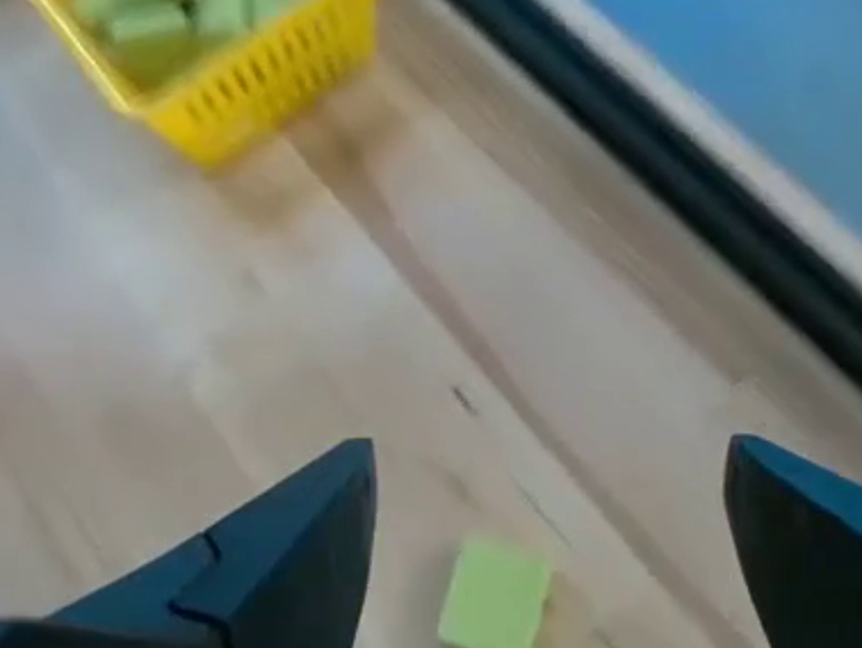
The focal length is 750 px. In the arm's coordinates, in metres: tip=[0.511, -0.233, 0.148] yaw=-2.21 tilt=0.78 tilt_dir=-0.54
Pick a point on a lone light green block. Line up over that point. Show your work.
Lone light green block: pixel (493, 601)
Where the gripper would land: (563, 579)
Offset right in the image ≈ -0.021 m
Offset up in the image ≈ -0.008 m
Image right, in the arm's axes = (cos(yaw), sin(yaw)) = (cos(-2.21), sin(-2.21)) = (-0.597, -0.803)
Image up, in the arm's axes = (-sin(yaw), cos(yaw)) = (0.803, -0.597)
Move = offset right × image right + offset up × image up = -0.021 × (-0.597, -0.803) + (-0.008) × (0.803, -0.597) = (0.006, 0.022) m
New position = tip + move = (0.511, -0.233) + (0.006, 0.022) = (0.517, -0.211) m
Length of the move = √(0.006² + 0.022²) = 0.023 m
Lined up before moving (within 0.02 m)? 0.023 ≥ 0.02, so no
